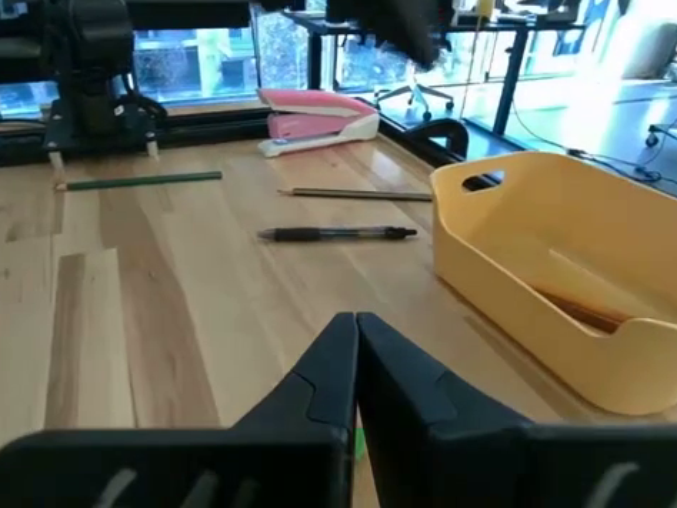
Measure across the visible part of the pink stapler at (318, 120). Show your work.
True size ≈ 6.6 cm
Opposite edges: (318, 92), (318, 146)
Size in pixels = 146 - 92 = 54 px
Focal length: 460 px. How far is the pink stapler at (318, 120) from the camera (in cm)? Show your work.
Depth = focal length * true size / size in pixels = 460 * 6.6 / 54 = 56.2 cm
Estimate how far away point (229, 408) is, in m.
0.260
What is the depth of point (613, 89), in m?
4.184
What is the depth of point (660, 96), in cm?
417.2
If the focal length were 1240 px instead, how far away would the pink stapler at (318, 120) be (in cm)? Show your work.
Depth = focal length * true size / size in pixels = 1240 * 6.6 / 54 = 151.6 cm
